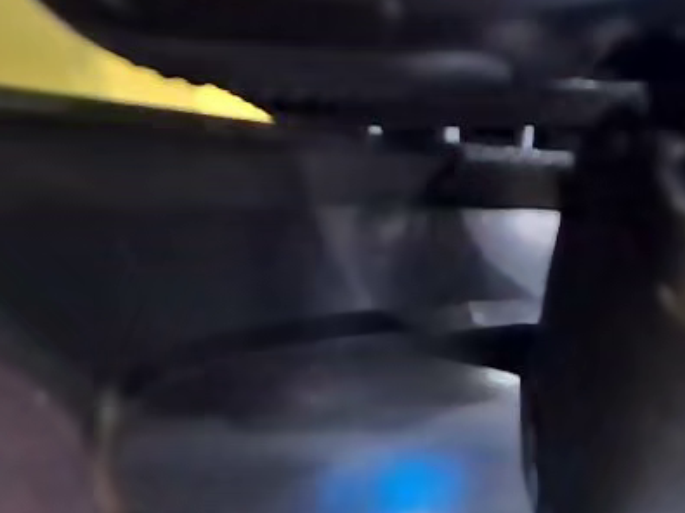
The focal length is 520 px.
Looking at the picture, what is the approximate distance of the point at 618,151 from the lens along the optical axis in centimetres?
5.2

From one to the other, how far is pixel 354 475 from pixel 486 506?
0.03 metres

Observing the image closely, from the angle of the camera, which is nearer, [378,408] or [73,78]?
[378,408]

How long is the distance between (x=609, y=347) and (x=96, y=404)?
9.3 centimetres

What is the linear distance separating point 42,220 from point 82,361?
2.6cm

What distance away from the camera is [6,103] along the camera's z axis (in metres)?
0.09

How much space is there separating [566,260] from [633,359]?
0.057 feet

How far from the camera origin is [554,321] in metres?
0.07

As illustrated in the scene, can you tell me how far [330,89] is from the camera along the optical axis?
58 mm

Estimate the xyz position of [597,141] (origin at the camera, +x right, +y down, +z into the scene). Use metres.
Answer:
(0.029, -0.013, 0.056)

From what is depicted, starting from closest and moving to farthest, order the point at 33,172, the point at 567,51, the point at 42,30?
1. the point at 567,51
2. the point at 33,172
3. the point at 42,30

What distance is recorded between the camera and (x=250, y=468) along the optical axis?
10.9cm

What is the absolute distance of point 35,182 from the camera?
9.6cm

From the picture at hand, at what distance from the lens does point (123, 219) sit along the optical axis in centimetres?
9.9

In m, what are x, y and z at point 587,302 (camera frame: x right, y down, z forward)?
(0.029, 0.006, 0.059)

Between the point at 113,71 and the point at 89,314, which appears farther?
the point at 113,71

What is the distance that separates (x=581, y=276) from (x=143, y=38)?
56 millimetres

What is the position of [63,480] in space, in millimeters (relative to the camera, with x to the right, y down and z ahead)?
(-49, 41, 108)

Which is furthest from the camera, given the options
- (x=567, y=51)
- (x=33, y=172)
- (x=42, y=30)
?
(x=42, y=30)

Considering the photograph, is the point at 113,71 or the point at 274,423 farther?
the point at 113,71

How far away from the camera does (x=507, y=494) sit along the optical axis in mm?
105

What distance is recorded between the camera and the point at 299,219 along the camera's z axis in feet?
0.35

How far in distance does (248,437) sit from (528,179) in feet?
0.24
